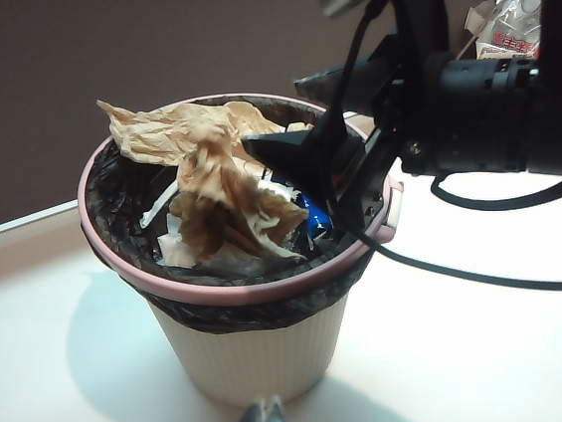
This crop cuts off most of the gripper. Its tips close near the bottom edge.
Robot, how far forward along the gripper's axis is the can at column 248, row 338 from your fingertips?

8.5 inches.

How far should you strafe to line up with the can at column 248, row 338?

Left 1.7 inches.

